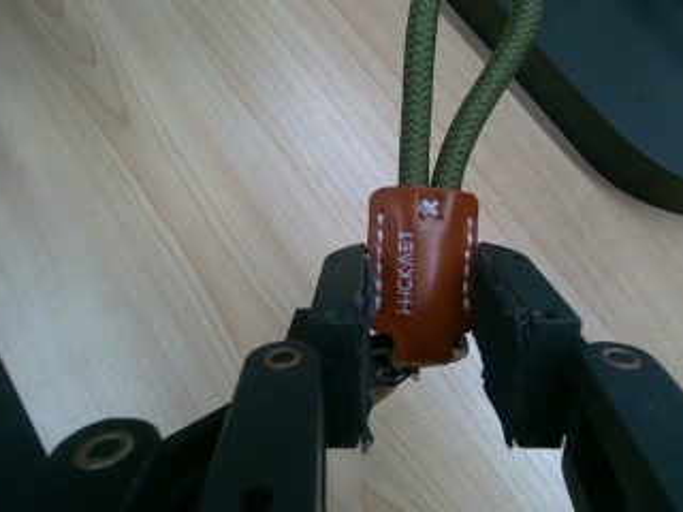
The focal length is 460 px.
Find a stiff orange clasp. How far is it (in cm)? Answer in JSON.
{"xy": [423, 218], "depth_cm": 9.7}
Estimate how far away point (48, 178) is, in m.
0.225
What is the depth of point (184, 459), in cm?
6.4
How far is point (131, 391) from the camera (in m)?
0.200
